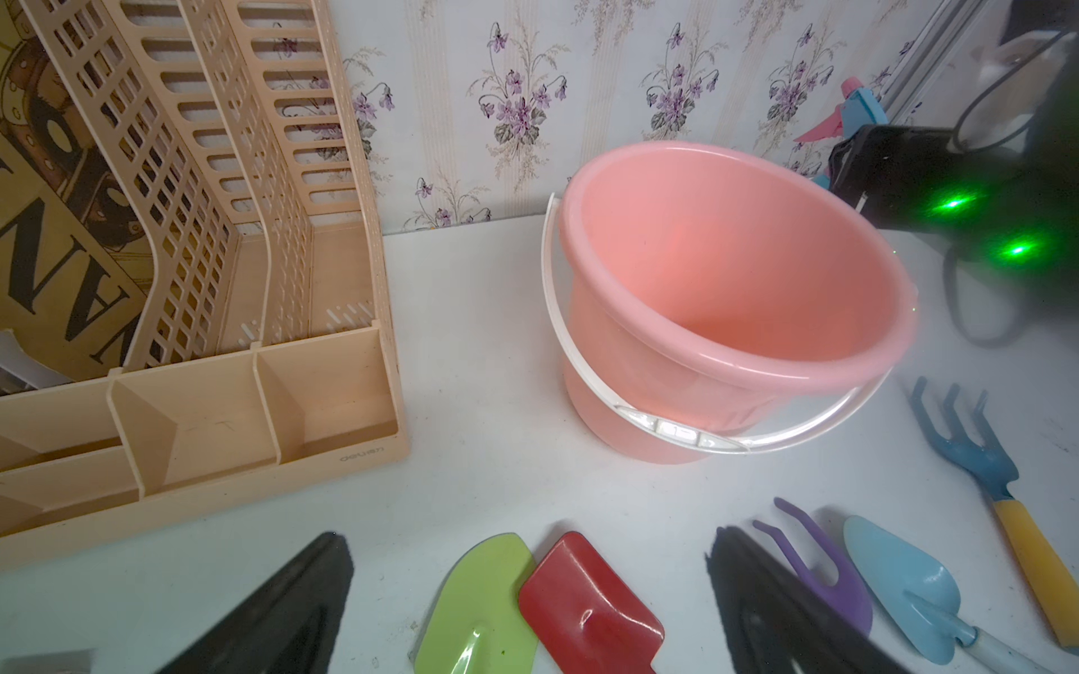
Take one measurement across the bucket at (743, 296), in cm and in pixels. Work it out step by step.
True span ≈ 22.0 cm
Opposite edges: (710, 146), (752, 451)
Apparent span = √((752 − 710)² + (451 − 146)²) = 308 px
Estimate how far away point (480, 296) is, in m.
0.438
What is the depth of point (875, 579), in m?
0.290
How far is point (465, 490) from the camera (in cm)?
30.8
